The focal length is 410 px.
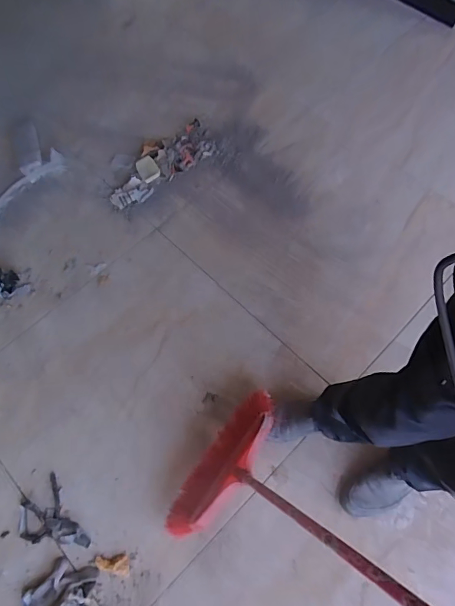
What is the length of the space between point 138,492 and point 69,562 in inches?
8.23

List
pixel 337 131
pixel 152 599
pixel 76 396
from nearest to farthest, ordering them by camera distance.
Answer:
pixel 152 599
pixel 76 396
pixel 337 131

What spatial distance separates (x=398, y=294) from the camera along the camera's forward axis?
1.201 meters

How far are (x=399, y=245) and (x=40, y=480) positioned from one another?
1188 millimetres

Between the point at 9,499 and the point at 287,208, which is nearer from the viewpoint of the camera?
the point at 9,499

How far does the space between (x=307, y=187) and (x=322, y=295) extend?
0.395 meters

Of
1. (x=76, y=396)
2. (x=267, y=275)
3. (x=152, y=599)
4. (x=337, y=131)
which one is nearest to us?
(x=152, y=599)

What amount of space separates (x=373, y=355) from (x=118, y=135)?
3.710 feet

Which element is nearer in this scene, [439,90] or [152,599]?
[152,599]

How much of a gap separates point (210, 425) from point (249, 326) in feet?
0.987

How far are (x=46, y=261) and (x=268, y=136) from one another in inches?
34.23

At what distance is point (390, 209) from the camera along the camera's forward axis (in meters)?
1.336

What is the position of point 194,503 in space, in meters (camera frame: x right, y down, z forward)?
(-0.075, 0.453, 0.920)

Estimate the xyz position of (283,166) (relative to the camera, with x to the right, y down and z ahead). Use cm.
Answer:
(18.7, -46.7, 141.9)

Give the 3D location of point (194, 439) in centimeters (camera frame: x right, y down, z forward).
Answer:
(-8.9, 36.2, 108.1)

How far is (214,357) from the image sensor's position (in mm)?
1151

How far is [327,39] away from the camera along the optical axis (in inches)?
62.22

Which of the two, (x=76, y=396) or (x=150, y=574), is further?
(x=76, y=396)

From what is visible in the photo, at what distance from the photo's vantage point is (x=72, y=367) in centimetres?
112.4

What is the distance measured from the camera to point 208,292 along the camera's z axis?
1253 mm

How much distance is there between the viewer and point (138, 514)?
99.4cm

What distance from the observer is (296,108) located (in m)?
1.505

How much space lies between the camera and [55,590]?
897mm
